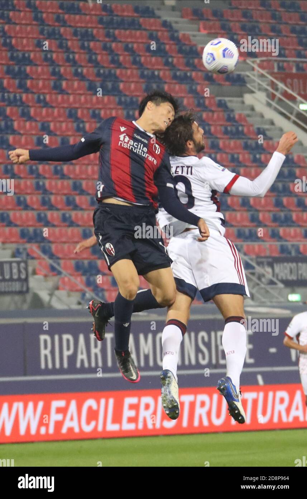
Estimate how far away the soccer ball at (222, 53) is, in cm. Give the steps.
Edge pixels: (202, 55), (238, 55)
Actual size ≈ 26.4 cm
Size in the image = 238 − 202 = 36 px
Focal length ≈ 850 px
Depth = focal length × actual size / size in the image = 850 × 26.4 / 36 = 623.3 cm
